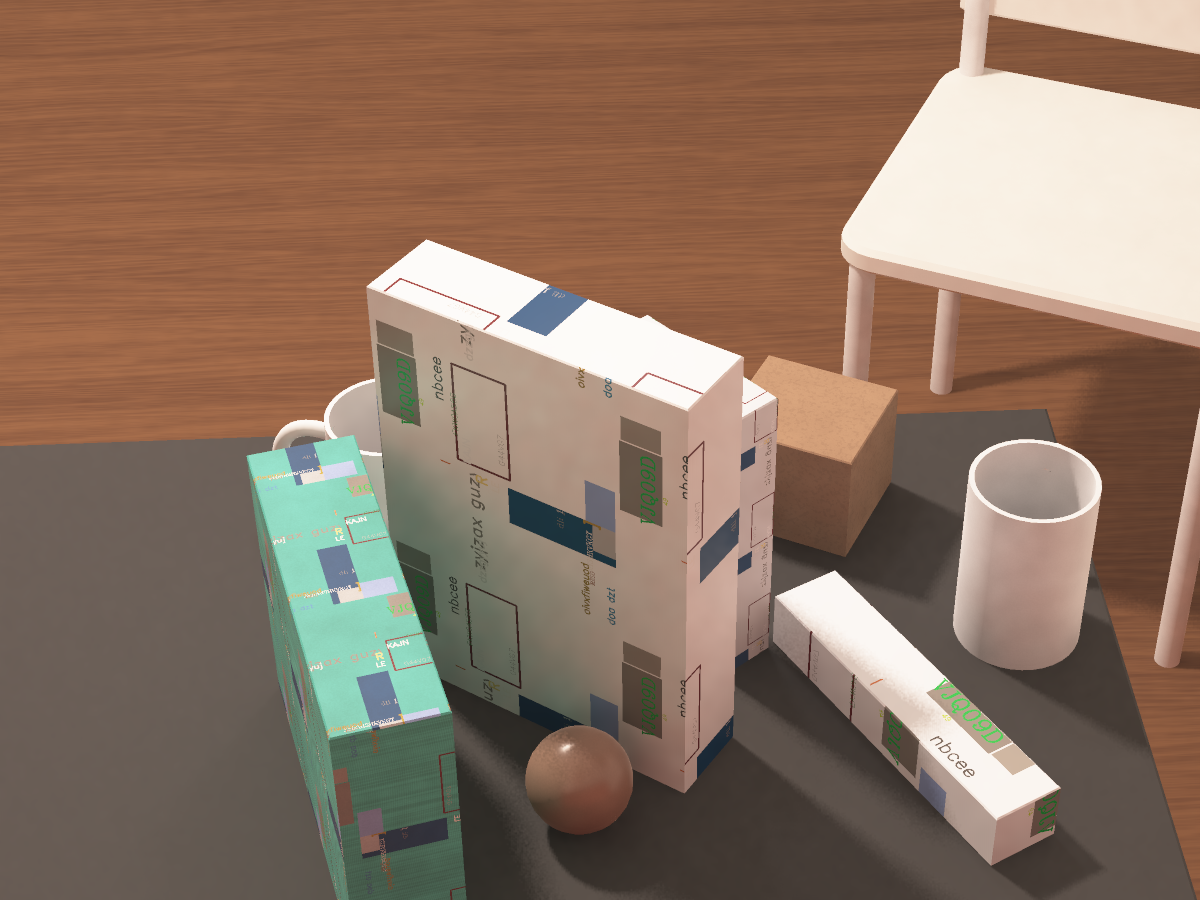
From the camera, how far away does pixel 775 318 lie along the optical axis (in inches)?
122.53

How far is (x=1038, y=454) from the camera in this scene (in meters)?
1.318

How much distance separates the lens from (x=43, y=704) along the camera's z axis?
1.319 meters

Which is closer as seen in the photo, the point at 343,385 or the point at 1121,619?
the point at 1121,619

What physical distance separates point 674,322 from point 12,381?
0.868 meters

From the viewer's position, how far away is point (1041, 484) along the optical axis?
52.37 inches

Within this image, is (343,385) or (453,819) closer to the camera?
(453,819)

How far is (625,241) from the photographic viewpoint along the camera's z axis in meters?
3.262

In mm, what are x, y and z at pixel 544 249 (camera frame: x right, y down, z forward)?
(-77, -279, 3249)

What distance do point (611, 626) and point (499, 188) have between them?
7.265 ft

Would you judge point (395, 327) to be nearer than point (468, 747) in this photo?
Yes

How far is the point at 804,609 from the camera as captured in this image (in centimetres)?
131.8

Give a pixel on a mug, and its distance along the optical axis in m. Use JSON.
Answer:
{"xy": [1025, 558], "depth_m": 1.277}

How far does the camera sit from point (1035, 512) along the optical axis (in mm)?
1344

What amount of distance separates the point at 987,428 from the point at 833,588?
0.742ft

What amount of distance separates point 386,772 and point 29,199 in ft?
8.050

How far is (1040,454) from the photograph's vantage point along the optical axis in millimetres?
1318

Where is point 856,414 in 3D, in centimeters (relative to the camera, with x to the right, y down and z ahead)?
(15.3, -2.1, 139.6)
